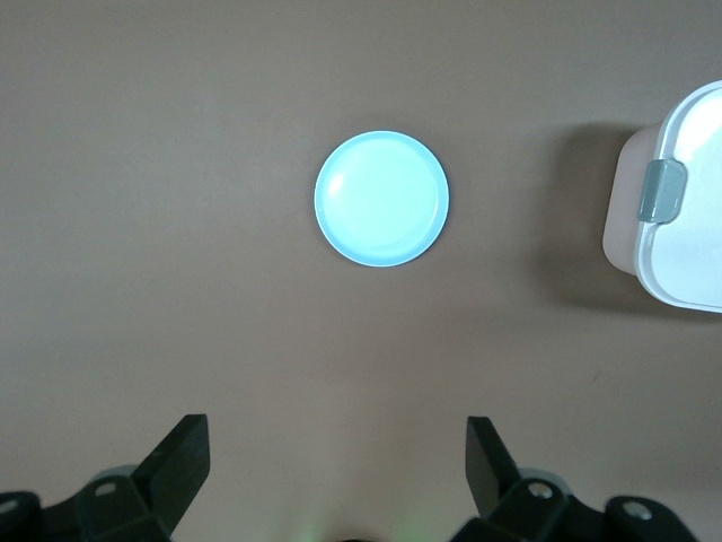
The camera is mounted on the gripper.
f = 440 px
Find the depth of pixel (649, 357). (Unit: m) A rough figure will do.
0.64 m

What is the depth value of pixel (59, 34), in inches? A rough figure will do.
24 in

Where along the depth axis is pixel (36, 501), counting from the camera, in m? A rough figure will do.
0.11 m

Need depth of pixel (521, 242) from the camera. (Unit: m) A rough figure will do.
0.62 m

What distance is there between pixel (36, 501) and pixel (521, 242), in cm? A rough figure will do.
61 cm

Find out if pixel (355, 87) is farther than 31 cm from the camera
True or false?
true

